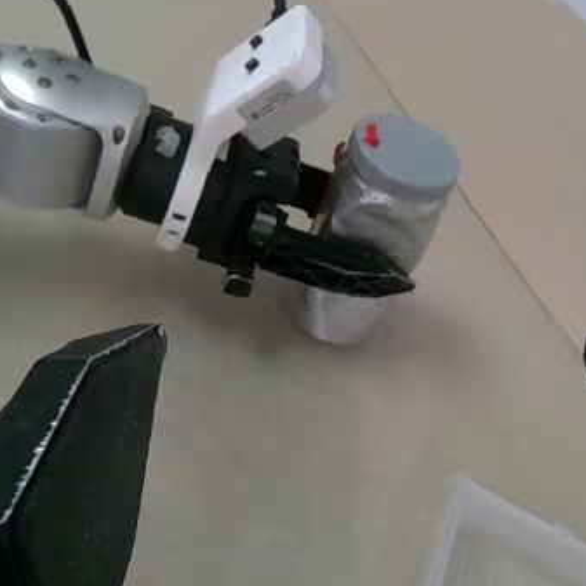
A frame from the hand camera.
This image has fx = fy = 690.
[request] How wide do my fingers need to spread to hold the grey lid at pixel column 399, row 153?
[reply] around 5.1 centimetres
